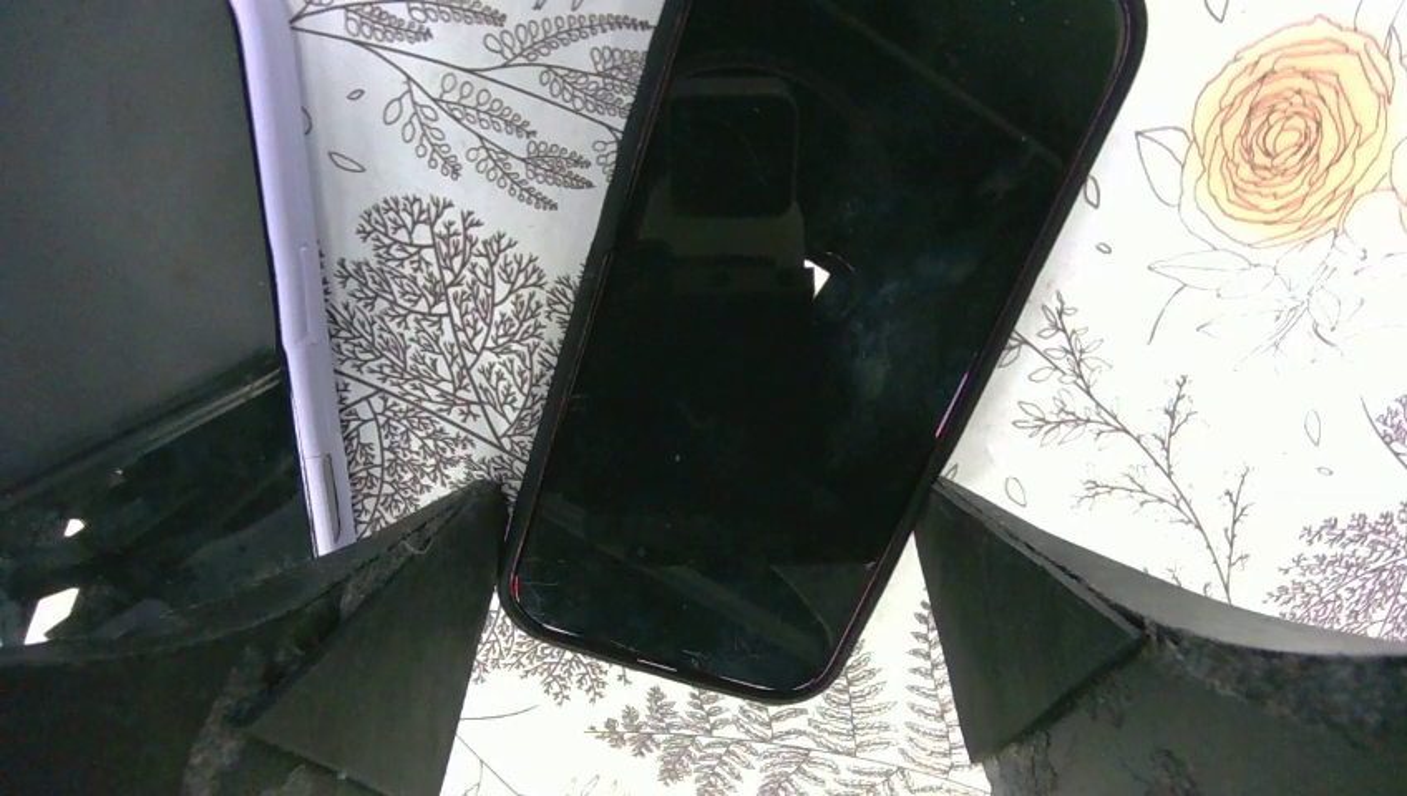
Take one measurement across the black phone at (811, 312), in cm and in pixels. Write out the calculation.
Actual size ≈ 7.8 cm
Edges: (595, 248), (993, 366)
Apparent size = √((993 - 595)² + (366 - 248)²) = 415 px
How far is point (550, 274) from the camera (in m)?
0.136
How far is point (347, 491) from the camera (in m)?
0.147
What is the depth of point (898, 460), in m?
0.141
